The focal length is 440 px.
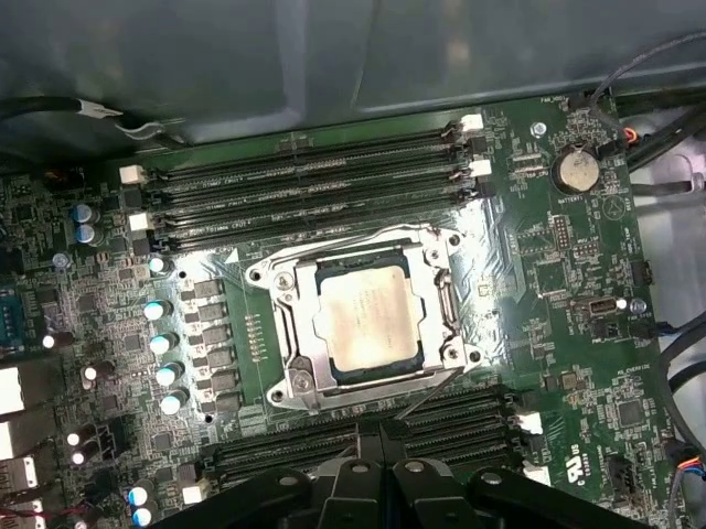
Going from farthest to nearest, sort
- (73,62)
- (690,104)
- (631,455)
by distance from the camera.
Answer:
1. (690,104)
2. (631,455)
3. (73,62)

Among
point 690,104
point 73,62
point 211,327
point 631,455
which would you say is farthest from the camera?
point 690,104

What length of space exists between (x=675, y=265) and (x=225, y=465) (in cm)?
25.1

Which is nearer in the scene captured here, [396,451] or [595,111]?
[396,451]

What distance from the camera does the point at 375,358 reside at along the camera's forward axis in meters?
0.196

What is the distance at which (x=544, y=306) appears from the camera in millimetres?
212

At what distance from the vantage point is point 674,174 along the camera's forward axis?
0.239m

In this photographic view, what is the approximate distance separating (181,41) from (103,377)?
14.5cm

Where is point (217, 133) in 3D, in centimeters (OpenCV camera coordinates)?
(-6.0, -6.1, 19.6)

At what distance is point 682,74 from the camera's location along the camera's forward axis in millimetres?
223

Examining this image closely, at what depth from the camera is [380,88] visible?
0.178 metres

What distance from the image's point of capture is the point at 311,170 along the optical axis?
20.1 cm

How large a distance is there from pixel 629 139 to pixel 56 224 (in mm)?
261

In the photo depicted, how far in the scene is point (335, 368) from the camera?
19.8 centimetres

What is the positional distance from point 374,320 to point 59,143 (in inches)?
5.78

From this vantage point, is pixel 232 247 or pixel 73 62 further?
pixel 232 247

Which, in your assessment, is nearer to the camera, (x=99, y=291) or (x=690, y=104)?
(x=99, y=291)

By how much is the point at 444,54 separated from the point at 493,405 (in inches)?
6.06

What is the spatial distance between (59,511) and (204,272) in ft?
0.378

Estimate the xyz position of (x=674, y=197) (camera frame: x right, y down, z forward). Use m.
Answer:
(0.177, -0.039, 0.236)

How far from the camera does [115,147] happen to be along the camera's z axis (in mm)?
186

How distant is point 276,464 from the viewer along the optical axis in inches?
7.63

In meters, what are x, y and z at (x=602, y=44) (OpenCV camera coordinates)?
(0.100, -0.090, 0.172)
